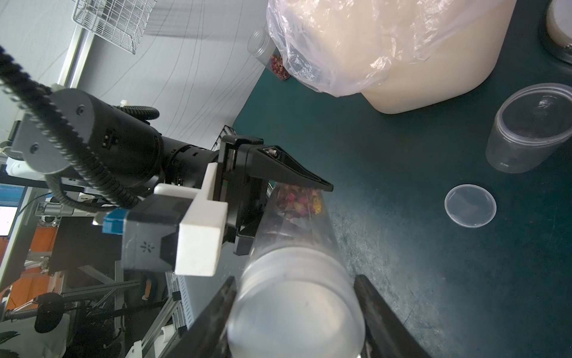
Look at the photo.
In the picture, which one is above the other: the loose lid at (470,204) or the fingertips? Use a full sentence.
In the picture, the loose lid at (470,204) is above the fingertips.
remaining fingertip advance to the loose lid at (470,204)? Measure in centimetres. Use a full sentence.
Depth-wise, along the approach, the loose lid at (470,204) lies in front of the fingers by 17.3 centimetres.
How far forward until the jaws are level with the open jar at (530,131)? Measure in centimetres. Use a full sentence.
The approach-axis offset between the TCP and the open jar at (530,131) is 13.3 centimetres.
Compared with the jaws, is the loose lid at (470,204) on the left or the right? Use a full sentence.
Relative to the end effector, the loose lid at (470,204) falls on the right.
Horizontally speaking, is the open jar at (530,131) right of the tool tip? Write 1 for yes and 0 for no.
1
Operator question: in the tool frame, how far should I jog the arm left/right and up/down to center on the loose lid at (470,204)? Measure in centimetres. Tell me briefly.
Shift 24.7 centimetres to the right and 7.4 centimetres down.
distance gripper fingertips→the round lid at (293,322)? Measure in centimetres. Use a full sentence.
From the fingertips, the distance to the round lid at (293,322) comes to 2.6 centimetres.
